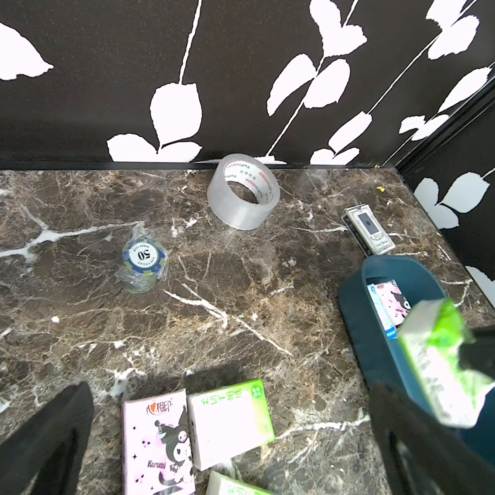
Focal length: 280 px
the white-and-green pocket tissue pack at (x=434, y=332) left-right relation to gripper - right
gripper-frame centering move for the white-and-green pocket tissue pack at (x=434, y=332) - right: 0.142m, down: 0.058m
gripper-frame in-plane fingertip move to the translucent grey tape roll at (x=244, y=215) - right: 0.011m, down: 0.056m
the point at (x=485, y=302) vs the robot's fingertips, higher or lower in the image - higher
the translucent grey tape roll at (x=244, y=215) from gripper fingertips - 0.299m
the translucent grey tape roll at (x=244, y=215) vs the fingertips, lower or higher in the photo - higher
